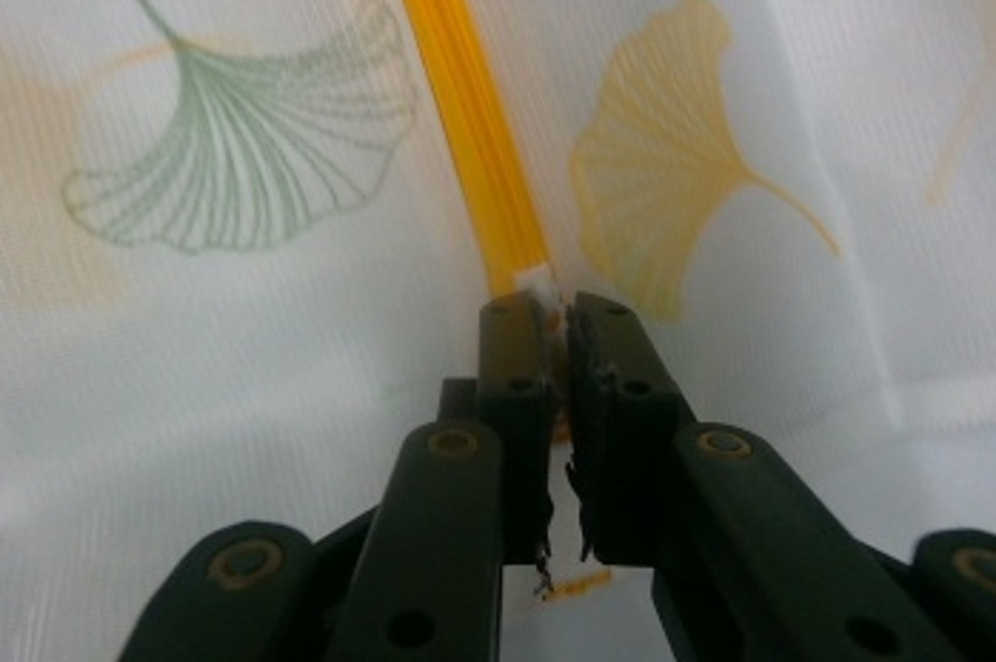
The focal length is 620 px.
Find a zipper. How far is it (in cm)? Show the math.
Pixel: (478, 149)
Edges: (446, 137), (506, 119)
Size in pixels = sqrt((506 - 446)^2 + (137 - 119)^2) = 63 px
True size: about 1.1 cm
Depth = focal length * true size / size in pixels = 620 * 1.1 / 63 = 10.8 cm
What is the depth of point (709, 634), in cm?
6.4
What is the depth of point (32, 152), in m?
0.11
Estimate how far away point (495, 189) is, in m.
0.10
